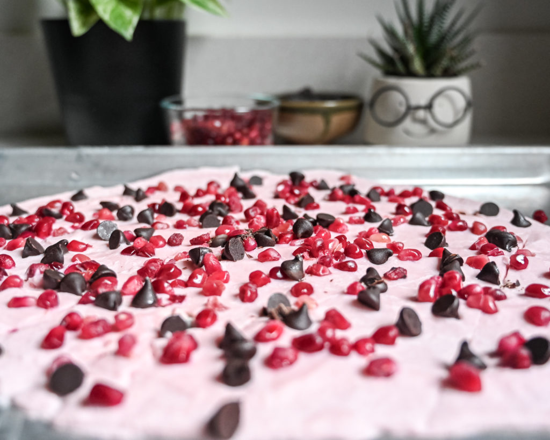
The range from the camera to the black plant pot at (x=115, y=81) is 68.4 cm.
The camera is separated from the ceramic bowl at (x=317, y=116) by 72.4 cm.
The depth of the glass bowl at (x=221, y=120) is 69.1 cm.
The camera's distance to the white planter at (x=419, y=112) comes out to 70.6 cm.
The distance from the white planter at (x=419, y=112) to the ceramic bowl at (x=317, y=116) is 9.2 cm.
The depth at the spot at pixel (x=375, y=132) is 73.3 cm.
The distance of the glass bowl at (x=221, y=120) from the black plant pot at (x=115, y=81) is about 9.7 cm.
